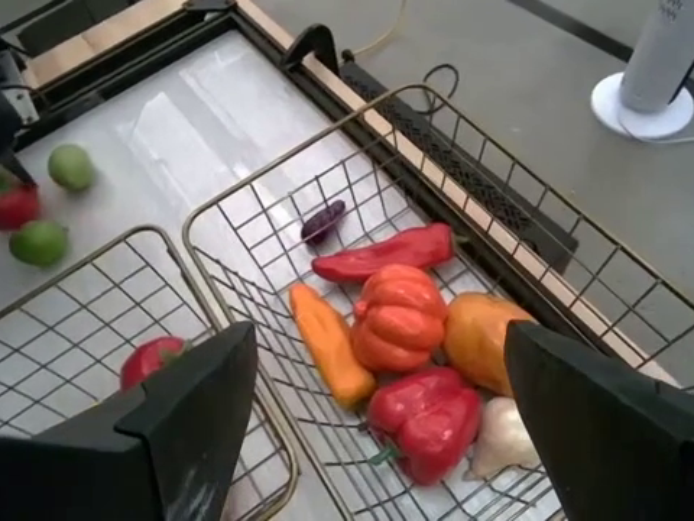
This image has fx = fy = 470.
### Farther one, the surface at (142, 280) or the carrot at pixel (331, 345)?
The surface at (142, 280).

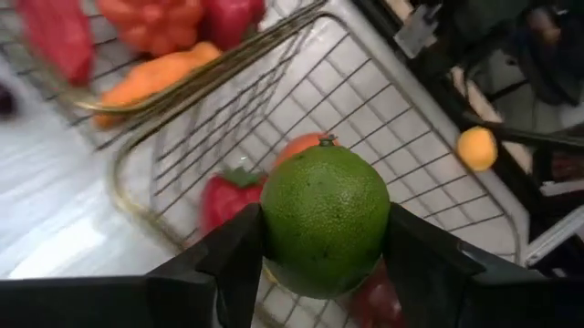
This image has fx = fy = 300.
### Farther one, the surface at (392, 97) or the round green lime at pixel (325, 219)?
The surface at (392, 97).

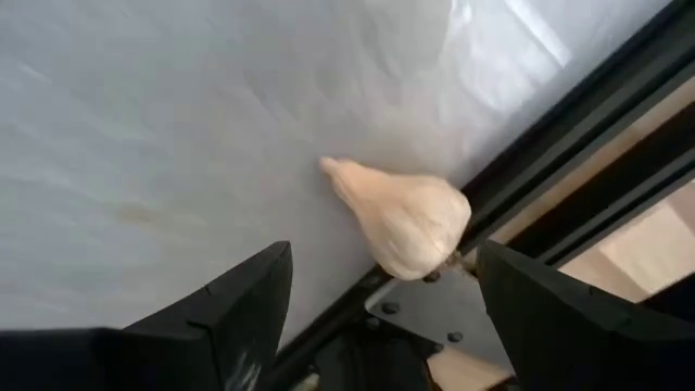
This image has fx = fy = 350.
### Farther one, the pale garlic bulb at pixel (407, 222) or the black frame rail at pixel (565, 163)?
The black frame rail.

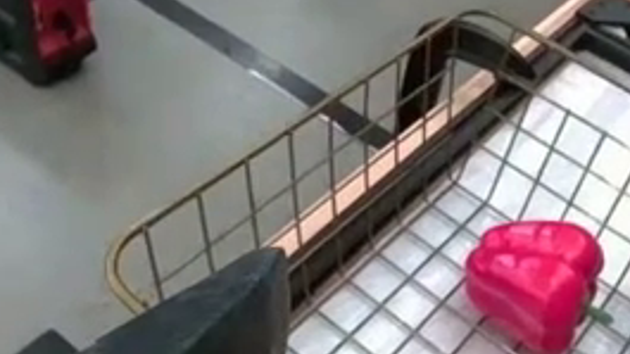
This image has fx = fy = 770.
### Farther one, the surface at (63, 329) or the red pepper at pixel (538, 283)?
The surface at (63, 329).

